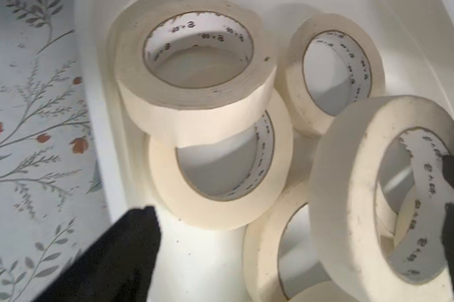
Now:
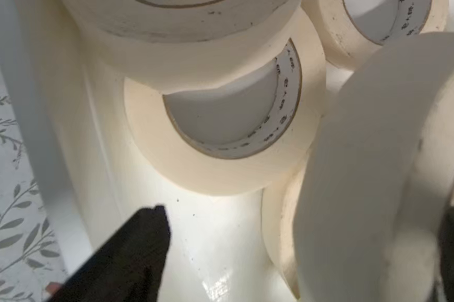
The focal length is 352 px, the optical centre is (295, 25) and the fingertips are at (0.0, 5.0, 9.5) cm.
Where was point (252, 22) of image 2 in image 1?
[240, 97]
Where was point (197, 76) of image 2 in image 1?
[203, 134]
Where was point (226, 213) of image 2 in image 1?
[216, 251]
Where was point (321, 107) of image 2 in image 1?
[289, 163]
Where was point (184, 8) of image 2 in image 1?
[197, 88]
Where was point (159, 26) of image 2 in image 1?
[182, 99]
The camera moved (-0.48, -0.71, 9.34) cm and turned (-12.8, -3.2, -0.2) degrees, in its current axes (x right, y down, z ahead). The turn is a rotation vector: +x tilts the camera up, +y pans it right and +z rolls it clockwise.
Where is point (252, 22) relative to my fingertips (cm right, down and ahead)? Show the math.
In image 1: (240, 97)
Lens distortion: small, but non-square pixels can throw off triangulation
Depth by eye ≈ 16.1 cm
Right of the camera = (x - centre x) * depth / focal length = (252 - 295) * 16.1 / 352 = -2.0 cm
Down from the camera = (y - centre y) * depth / focal length = (22 - 25) * 16.1 / 352 = -0.1 cm
From the fingertips = (right, down, depth) - fingertips = (-2.0, -0.1, 16.1) - (0.0, 5.0, 9.5) = (-2.0, -5.1, 6.6) cm
Is that point where the fingertips would close? no
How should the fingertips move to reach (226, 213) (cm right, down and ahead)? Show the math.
In image 1: (216, 251)
Lens distortion: small
Corrected for the turn = (216, 251) rotated by (12.8, 3.2, 0.2) degrees = (243, 151)
Parallax in y = 151 - 213 = -62 px
Pixels from centre = 151 - 25 = 126 px
Depth = (focal length * move down - pixels from centre * move ahead) / parallax = (352 * (-0.71) - 126 * 9.34) / (-62) = (-249.92 - 1176.84) / (-62) = -1426.76 / (-62) = 23.0 cm
Right of the camera ≈ -4.5 cm
Down from the camera ≈ 11.5 cm
From the fingertips = (right, down, depth) - fingertips = (-4.5, 11.5, 23.0) - (0.0, 5.0, 9.5) = (-4.5, 6.5, 13.5) cm
Is that point where the fingertips would close? no
